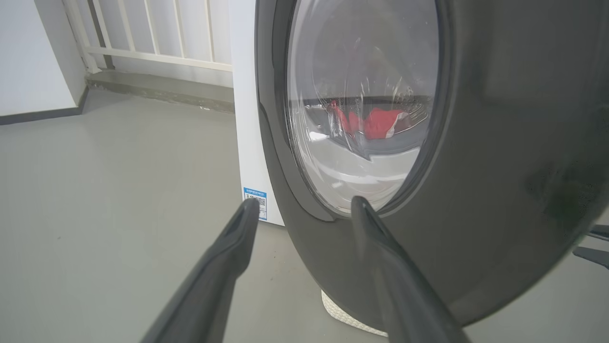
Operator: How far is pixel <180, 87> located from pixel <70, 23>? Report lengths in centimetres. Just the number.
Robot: 60.1
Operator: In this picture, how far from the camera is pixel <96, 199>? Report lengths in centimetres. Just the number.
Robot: 73.2
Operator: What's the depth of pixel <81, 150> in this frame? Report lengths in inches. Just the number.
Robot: 36.2
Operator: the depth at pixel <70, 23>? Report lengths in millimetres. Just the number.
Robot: 1050
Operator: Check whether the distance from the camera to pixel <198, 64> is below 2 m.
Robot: Yes.
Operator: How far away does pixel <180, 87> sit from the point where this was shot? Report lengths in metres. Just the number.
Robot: 1.204
